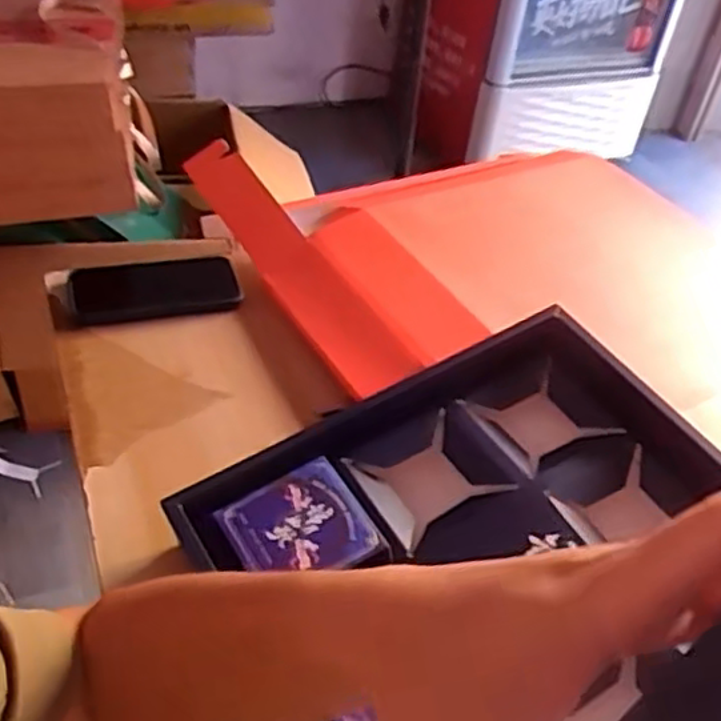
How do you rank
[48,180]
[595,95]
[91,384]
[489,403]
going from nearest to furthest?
[489,403]
[91,384]
[48,180]
[595,95]

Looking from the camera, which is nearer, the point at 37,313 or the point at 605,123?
the point at 37,313

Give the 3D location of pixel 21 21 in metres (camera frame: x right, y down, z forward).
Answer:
(-0.501, -0.501, 1.235)

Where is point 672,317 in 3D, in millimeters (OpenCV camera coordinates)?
(338, -46, 900)

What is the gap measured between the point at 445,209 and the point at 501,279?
0.306ft

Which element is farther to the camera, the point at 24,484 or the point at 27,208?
the point at 24,484

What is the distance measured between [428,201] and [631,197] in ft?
0.77

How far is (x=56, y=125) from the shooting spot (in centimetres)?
112.0

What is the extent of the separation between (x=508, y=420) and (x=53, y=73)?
2.757 ft

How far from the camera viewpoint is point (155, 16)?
1864 mm

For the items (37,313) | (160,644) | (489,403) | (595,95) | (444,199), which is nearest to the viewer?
(160,644)

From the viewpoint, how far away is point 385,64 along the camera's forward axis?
8.461ft

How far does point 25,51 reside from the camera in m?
1.17

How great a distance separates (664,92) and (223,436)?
8.088ft

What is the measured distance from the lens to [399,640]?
0.26m

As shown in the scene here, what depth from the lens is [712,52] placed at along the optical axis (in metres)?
2.60

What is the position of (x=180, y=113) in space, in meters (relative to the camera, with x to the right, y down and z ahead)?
(-0.364, -0.500, 1.688)

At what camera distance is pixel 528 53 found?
218.6cm

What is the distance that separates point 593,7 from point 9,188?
1.61 metres

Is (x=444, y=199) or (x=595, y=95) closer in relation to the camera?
(x=444, y=199)

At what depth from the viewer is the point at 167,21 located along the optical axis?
74.29 inches

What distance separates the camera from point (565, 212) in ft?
2.94

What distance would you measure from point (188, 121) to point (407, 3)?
0.95 metres
